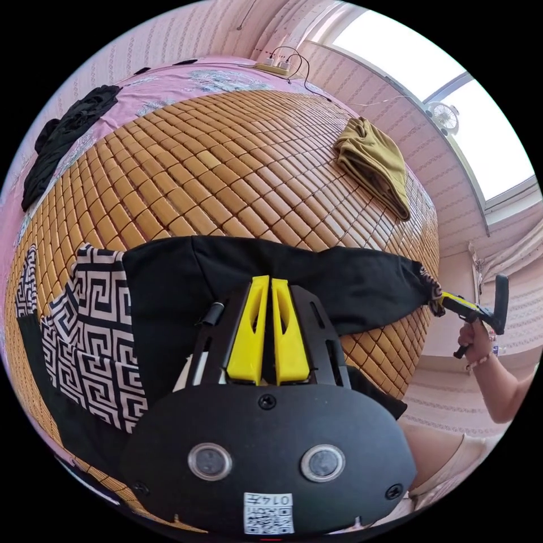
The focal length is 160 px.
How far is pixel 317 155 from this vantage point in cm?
30.9

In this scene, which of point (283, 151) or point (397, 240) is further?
point (397, 240)

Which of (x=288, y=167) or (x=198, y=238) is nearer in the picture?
(x=198, y=238)

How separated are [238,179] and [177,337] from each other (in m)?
0.244

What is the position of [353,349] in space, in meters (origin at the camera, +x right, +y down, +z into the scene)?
(0.137, 0.123, 0.232)

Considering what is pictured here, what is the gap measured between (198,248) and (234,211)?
0.250 feet

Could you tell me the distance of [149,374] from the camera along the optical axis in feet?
0.436

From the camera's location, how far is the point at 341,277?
9.50 inches

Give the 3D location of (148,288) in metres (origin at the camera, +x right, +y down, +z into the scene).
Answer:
(-0.146, 0.014, 0.153)

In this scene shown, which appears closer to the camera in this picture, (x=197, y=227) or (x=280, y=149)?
(x=197, y=227)

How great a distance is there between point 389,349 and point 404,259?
0.224 m

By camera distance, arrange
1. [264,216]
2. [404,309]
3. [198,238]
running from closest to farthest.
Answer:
1. [198,238]
2. [264,216]
3. [404,309]

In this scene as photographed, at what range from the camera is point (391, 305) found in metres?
0.264

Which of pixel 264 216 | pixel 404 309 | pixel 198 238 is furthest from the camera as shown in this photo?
pixel 404 309

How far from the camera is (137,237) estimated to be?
0.162 meters

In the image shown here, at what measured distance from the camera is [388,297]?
0.267m

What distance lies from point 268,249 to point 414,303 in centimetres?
38.4

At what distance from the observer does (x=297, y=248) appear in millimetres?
228

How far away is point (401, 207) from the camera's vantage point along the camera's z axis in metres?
0.337

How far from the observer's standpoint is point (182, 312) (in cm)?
16.4

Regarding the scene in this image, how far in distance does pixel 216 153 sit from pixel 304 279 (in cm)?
26.9

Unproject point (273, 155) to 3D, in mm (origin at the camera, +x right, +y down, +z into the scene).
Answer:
(1, -242, 263)

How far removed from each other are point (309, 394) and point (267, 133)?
0.436 m
